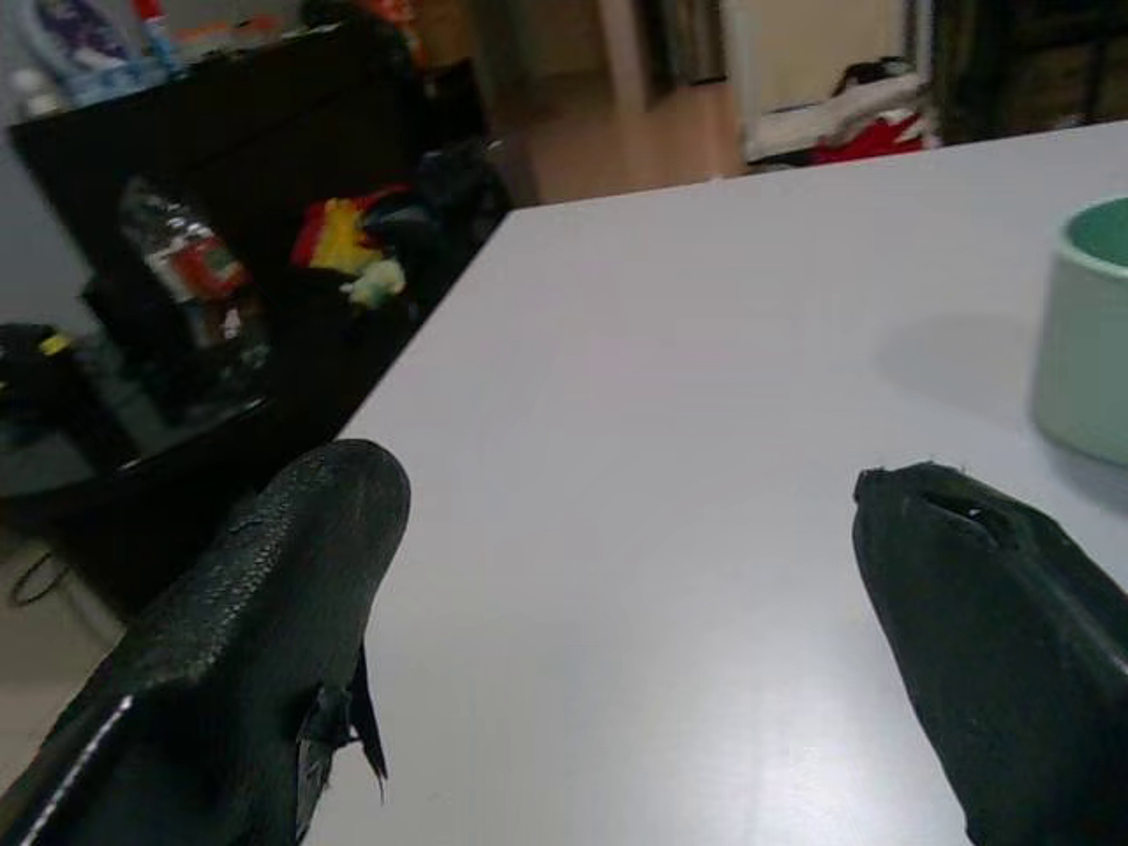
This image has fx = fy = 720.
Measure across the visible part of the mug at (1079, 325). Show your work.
True size ~ 9.6 cm
Edges: (1079, 212), (1079, 452)
Size in the image = 452 - 212 = 240 px
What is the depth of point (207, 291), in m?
1.425
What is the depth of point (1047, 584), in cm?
6.6
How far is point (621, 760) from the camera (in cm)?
21.6
